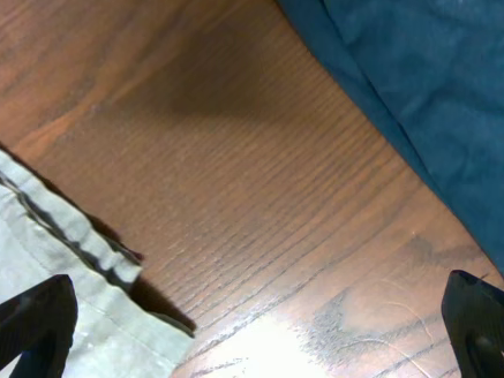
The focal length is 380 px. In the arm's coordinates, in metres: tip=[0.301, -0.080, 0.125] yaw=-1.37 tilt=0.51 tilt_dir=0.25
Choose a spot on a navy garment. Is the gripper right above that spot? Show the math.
Navy garment: pixel (473, 50)
Going straight down, the gripper lands at: (263, 242)
Error right in the image ≈ 0.129 m
Error up in the image ≈ 0.119 m
Image right, in the arm's axes = (cos(yaw), sin(yaw)) = (cos(-1.37), sin(-1.37)) = (0.199, -0.980)
Image up, in the arm's axes = (-sin(yaw), cos(yaw)) = (0.980, 0.199)
Move = error right × image right + error up × image up = 0.129 × (0.199, -0.980) + 0.119 × (0.980, 0.199) = (0.142, -0.103) m
New position = tip + move = (0.301, -0.080) + (0.142, -0.103) = (0.443, -0.183) m
Length of the move = √(0.142² + (-0.103)²) = 0.175 m
Lined up (within 0.02 m)? 0.175 ≥ 0.02, so no
